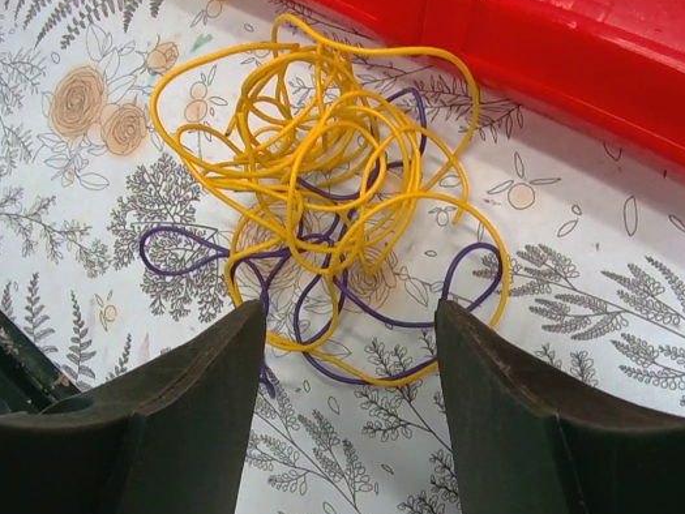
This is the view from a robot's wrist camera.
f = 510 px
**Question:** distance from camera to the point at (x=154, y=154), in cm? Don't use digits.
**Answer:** twenty-four centimetres

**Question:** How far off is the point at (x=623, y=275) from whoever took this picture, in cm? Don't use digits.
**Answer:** sixteen centimetres

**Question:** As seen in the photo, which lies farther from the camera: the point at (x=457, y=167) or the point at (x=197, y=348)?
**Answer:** the point at (x=457, y=167)

